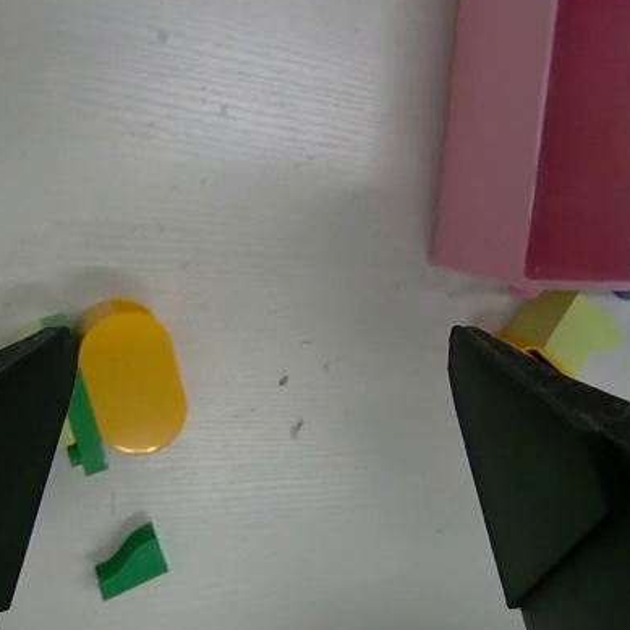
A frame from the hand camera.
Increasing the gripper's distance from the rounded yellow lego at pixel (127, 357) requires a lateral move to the right.
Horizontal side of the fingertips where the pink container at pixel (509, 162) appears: right
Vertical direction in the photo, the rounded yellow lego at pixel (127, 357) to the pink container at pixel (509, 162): up.
